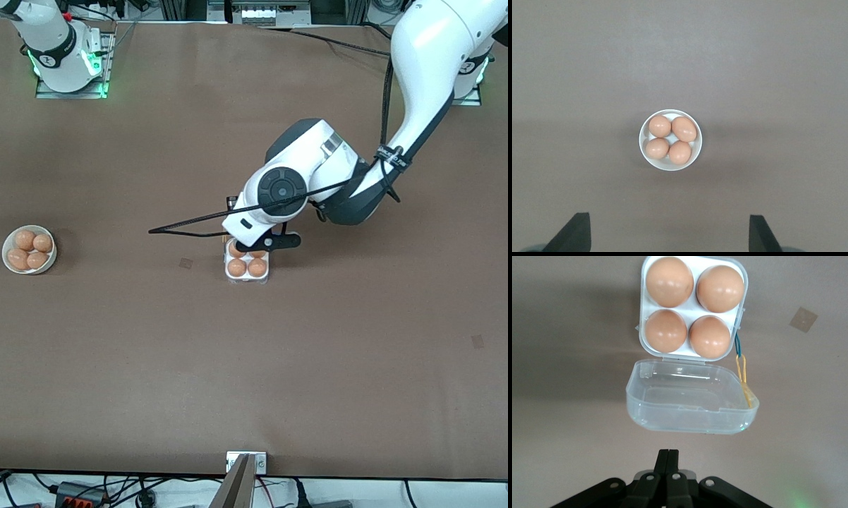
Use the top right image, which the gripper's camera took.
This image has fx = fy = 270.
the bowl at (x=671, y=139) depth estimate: 547 mm
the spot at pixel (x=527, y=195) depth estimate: 593 mm
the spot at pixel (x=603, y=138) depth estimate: 567 mm
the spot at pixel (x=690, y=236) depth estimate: 599 mm
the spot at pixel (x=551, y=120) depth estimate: 564 mm
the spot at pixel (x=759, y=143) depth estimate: 560 mm
